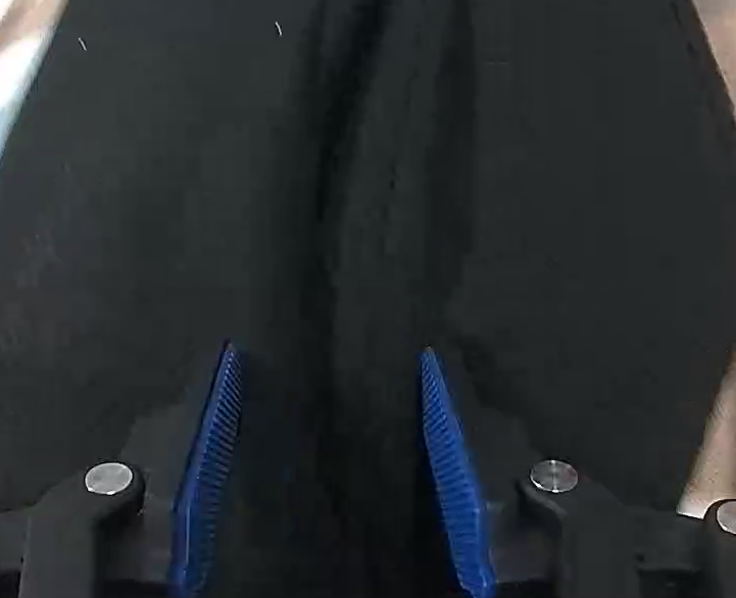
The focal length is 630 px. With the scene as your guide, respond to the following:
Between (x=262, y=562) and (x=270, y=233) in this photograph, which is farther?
(x=270, y=233)

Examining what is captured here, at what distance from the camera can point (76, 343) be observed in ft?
0.593

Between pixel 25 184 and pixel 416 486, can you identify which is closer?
pixel 416 486

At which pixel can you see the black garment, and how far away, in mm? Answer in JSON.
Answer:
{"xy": [382, 73], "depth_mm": 155}

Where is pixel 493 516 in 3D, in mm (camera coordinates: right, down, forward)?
(16, 28, 76)

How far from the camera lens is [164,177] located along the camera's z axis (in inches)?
7.19

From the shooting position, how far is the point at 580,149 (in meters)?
0.129

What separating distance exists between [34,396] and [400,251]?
13.3 centimetres

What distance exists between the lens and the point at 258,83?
17.4 centimetres

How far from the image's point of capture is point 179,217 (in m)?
0.173

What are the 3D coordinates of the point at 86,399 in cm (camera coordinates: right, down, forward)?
(-8.2, 3.2, 17.2)

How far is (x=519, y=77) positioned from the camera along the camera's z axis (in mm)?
139

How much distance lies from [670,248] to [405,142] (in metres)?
0.064

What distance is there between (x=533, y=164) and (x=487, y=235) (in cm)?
1.9

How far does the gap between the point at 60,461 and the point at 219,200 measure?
0.306ft

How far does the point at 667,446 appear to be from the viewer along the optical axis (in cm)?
10.7

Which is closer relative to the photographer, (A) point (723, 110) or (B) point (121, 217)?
(A) point (723, 110)

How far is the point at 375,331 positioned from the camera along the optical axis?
13.0cm
